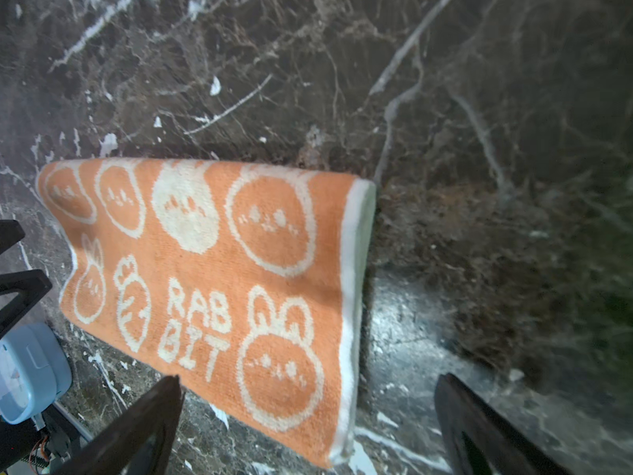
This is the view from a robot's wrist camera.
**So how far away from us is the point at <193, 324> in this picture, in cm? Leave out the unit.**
16.0

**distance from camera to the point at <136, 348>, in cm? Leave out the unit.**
17.8

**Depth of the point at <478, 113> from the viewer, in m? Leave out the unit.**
0.093

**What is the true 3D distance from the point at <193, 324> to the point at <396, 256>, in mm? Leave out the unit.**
125

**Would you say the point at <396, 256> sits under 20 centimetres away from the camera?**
Yes

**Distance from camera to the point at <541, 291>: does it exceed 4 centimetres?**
Yes

